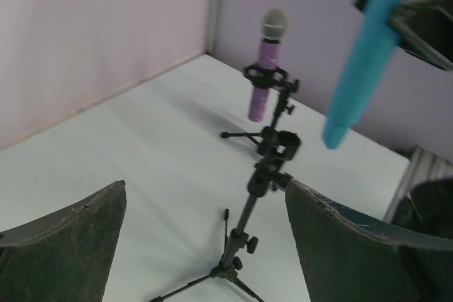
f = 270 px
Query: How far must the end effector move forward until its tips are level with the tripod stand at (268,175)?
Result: Around 0.060 m forward.
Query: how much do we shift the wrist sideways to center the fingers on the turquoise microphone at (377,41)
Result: 0.135 m to the right or so.
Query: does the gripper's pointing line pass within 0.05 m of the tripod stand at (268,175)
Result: No.
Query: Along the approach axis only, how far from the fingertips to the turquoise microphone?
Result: Approx. 0.120 m.
